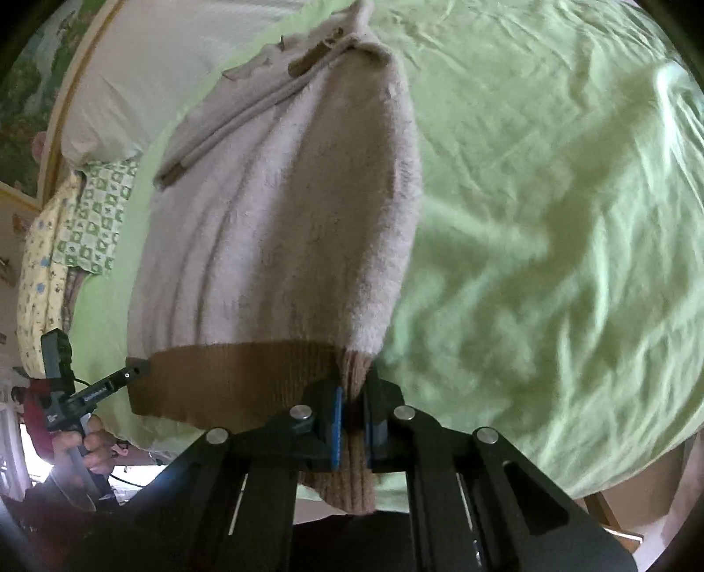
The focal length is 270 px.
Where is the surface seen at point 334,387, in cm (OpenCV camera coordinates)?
(-0.6, 3.3, 9.2)

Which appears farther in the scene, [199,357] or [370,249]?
[199,357]

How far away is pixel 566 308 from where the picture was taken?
0.258 ft

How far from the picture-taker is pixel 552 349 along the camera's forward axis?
0.08 meters

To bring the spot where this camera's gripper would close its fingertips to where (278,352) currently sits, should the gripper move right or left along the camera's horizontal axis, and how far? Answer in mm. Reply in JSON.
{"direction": "left", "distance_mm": 42}

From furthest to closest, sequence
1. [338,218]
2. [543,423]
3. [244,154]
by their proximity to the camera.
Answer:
[244,154], [338,218], [543,423]

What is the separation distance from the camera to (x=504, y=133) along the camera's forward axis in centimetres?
10.7

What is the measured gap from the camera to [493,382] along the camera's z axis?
0.09 metres

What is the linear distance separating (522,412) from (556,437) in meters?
0.02

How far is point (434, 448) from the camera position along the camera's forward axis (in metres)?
0.06

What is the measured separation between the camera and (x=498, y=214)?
0.10 m

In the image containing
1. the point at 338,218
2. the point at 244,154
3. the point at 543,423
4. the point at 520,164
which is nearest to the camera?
the point at 543,423

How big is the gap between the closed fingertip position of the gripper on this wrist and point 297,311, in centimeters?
4.4

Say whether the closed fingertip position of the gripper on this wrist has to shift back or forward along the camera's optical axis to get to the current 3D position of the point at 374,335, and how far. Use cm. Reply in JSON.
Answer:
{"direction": "back", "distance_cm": 2.0}

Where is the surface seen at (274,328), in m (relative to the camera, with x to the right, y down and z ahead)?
(-0.045, 0.021, 0.156)

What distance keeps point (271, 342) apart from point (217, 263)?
0.10m

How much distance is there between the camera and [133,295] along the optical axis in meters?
0.35

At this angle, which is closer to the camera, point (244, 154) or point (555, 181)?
point (555, 181)

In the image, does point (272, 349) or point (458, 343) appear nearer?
point (458, 343)

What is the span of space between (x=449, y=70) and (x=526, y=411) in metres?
0.21

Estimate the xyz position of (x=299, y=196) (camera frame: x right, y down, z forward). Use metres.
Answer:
(-0.035, -0.068, 0.180)

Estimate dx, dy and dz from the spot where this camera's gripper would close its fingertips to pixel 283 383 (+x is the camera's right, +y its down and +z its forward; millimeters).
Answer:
(-38, 13, 11)

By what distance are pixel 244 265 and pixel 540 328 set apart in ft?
0.63

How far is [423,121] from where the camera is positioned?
13.7cm

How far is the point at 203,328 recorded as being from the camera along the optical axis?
0.661ft

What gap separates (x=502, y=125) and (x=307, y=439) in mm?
167
